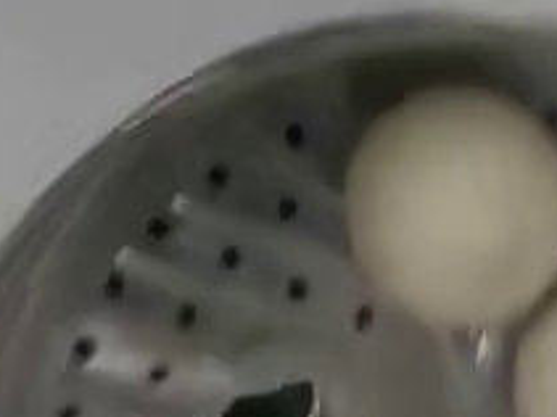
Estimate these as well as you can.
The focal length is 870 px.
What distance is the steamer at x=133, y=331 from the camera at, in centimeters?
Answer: 29.8 cm
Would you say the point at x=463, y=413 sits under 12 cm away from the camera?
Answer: no
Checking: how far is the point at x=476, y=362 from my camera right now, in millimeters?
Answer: 305 mm
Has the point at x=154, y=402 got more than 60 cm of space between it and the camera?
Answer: no
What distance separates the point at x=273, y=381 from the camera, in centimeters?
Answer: 30.3 cm
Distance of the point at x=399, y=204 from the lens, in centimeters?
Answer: 25.5 cm
